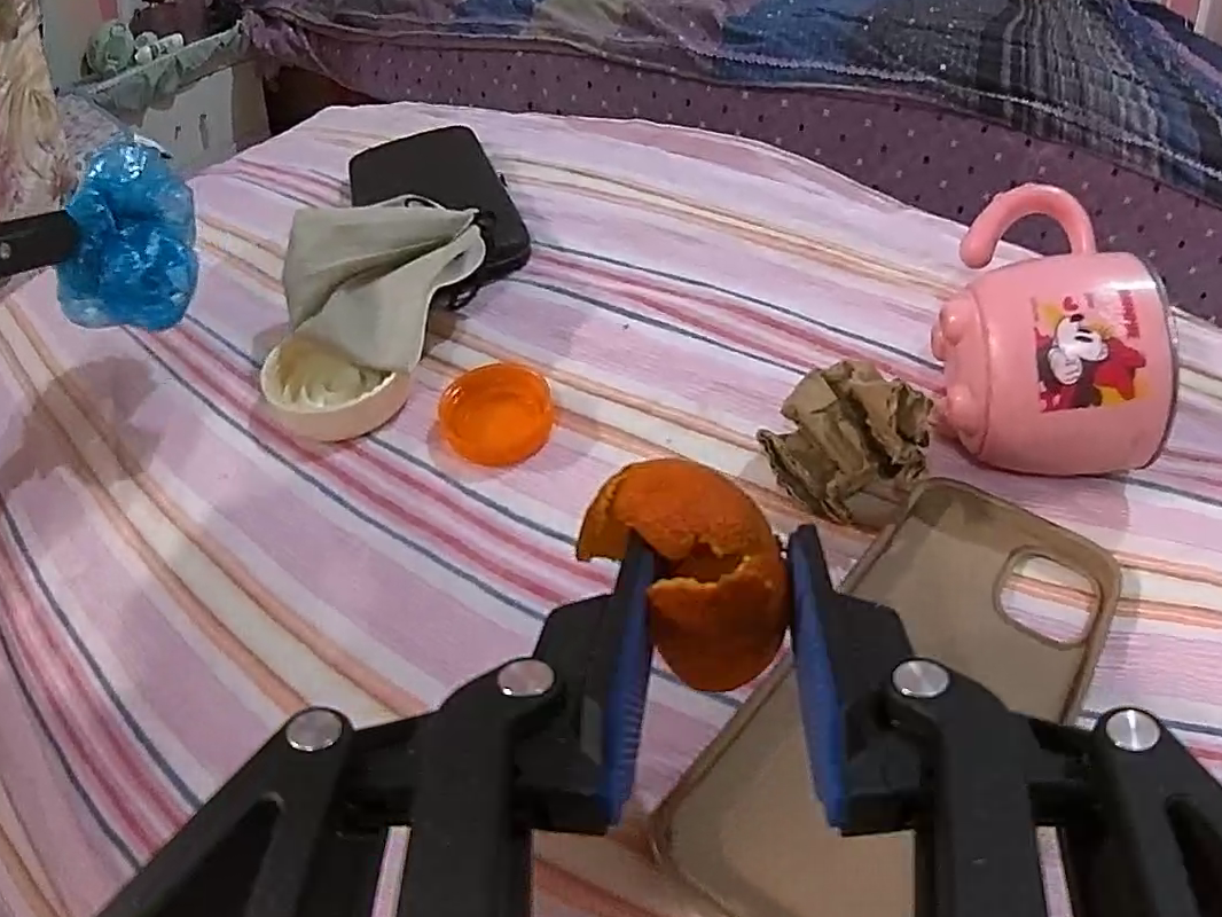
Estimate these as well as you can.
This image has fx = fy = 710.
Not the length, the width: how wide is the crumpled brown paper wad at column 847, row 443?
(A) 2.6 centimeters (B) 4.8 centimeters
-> (B) 4.8 centimeters
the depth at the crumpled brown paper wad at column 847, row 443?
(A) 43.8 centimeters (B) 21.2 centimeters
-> (B) 21.2 centimeters
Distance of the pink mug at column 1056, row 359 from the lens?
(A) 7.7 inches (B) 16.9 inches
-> (A) 7.7 inches
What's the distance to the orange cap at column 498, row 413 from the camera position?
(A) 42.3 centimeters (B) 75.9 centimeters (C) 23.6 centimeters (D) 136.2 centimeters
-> (C) 23.6 centimeters
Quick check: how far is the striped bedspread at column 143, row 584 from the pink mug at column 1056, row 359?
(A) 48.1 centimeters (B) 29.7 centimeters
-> (B) 29.7 centimeters
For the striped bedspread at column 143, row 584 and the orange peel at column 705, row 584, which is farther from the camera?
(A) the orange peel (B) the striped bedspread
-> (B) the striped bedspread
